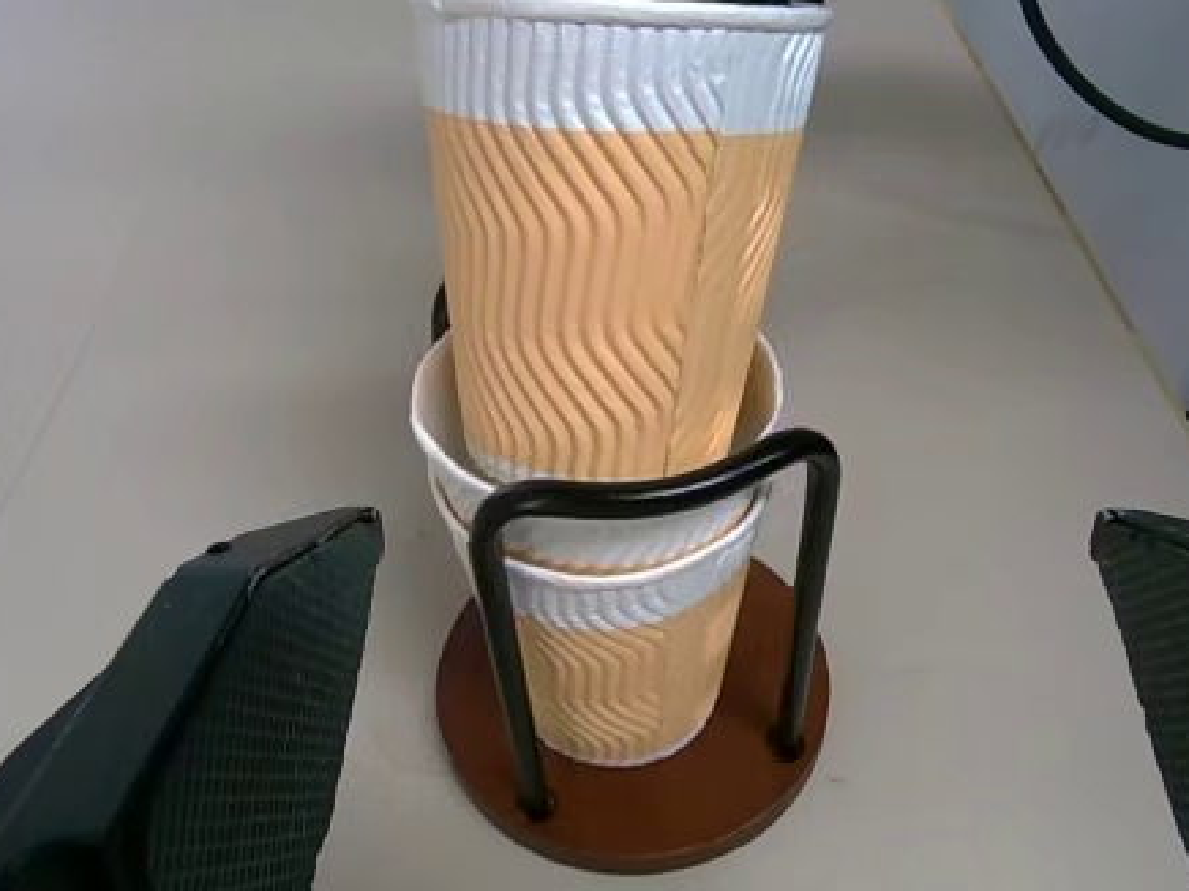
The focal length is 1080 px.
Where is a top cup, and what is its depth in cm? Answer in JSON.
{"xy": [614, 129], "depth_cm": 16.0}
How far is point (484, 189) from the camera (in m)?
0.172
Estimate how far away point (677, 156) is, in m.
0.164
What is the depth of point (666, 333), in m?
0.183
